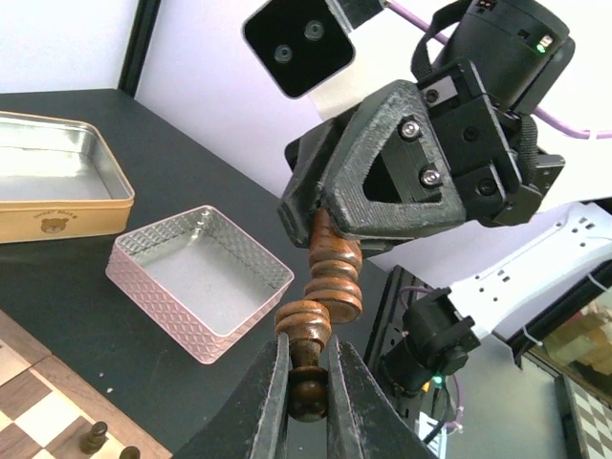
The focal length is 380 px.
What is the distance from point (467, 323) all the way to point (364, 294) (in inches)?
9.96

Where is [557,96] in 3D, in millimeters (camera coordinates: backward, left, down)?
(-521, -352, -191)

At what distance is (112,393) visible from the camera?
34.1 cm

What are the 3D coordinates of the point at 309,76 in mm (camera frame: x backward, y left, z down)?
(-178, -1, -74)

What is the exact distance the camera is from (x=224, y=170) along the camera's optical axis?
0.760m

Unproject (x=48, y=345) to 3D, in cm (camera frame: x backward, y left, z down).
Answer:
(-34.5, 24.1, 10.6)

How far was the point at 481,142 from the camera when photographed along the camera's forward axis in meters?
0.162

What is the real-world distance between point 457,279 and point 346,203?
743 mm

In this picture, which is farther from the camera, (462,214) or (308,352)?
(462,214)

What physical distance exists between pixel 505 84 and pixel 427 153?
3.88 inches

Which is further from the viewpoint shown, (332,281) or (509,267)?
(509,267)

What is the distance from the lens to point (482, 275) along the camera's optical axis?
0.452 m

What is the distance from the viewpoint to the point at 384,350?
0.557 m

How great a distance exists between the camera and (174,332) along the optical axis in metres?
0.410

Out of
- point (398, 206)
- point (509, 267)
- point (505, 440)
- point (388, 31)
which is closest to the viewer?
point (398, 206)

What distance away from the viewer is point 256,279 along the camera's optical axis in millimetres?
552

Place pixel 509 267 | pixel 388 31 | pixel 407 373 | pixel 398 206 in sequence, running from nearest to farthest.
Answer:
pixel 398 206
pixel 509 267
pixel 407 373
pixel 388 31

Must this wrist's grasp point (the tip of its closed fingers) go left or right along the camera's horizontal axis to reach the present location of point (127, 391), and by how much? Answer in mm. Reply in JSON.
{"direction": "left", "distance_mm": 169}

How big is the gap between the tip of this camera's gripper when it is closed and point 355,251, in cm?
3.4

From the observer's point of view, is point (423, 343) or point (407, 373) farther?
point (407, 373)

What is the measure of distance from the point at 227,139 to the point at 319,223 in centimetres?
76.8

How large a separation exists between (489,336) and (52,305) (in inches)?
29.87

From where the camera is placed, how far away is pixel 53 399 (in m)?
0.293

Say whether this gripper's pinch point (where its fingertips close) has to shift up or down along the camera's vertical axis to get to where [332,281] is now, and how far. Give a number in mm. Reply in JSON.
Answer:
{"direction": "up", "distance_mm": 20}

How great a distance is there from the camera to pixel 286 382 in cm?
7.8

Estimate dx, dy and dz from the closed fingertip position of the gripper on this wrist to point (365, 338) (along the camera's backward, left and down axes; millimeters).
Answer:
(-481, -89, 131)

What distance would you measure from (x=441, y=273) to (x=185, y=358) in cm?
56.5
